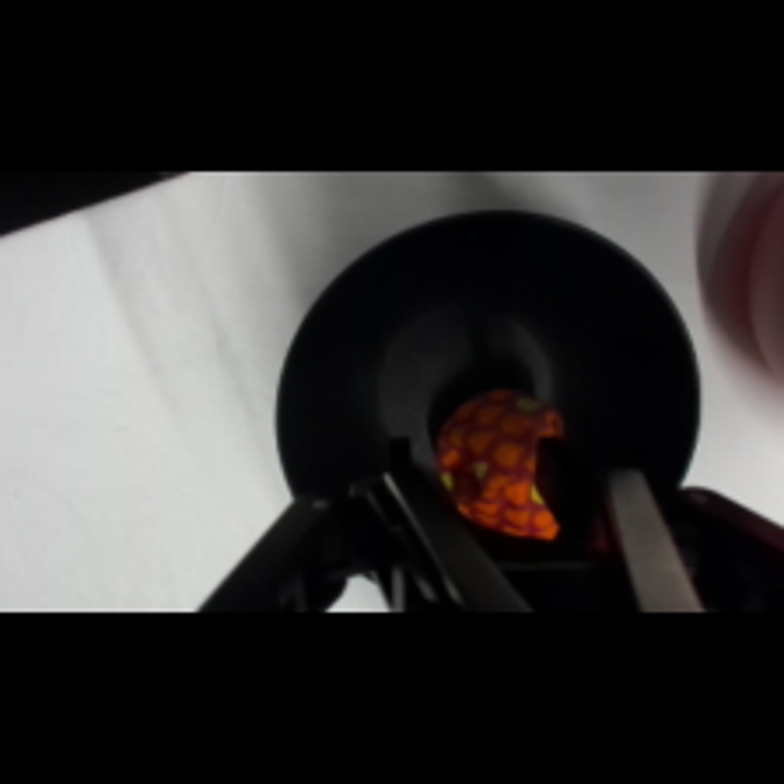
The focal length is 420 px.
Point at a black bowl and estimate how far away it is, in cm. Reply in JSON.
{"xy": [442, 313], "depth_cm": 22.3}
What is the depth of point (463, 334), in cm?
22.6
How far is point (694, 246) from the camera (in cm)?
21.5
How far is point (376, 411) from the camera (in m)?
0.235
